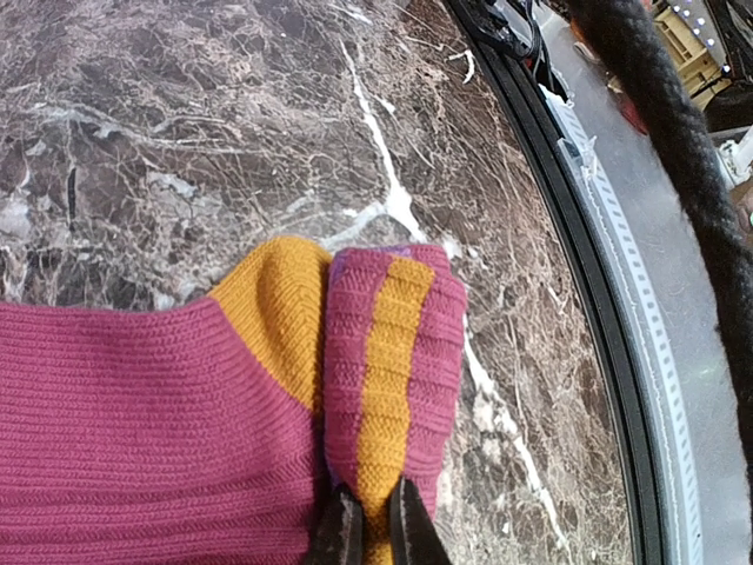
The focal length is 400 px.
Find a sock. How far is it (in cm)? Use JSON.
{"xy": [395, 300], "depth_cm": 9.8}
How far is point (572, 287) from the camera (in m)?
0.201
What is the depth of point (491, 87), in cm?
24.7
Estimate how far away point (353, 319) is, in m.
0.097
